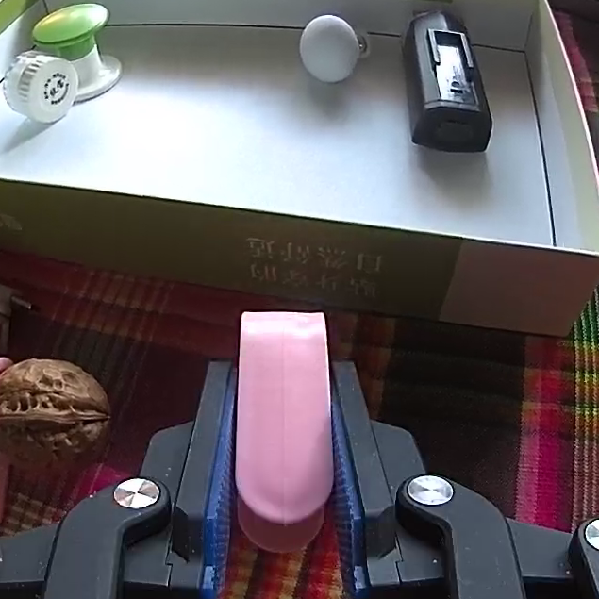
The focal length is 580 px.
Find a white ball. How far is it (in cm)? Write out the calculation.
Position in the image: (327, 42)
Opposite edges: (302, 34), (356, 63)
Span in the image = √((356 - 302)² + (63 - 34)²) = 61 px
True span ≈ 2.4 cm
Distance from the camera = focal length · true span / span in the image = 580 · 2.4 / 61 = 22.8 cm
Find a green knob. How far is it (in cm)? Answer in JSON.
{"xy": [66, 29], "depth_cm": 21.1}
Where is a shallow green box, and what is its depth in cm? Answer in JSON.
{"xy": [218, 166], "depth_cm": 19.6}
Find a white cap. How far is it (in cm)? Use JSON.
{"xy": [40, 80], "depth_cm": 20.5}
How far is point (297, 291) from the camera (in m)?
0.154
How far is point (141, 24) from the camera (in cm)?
26.6
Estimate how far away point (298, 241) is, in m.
0.136
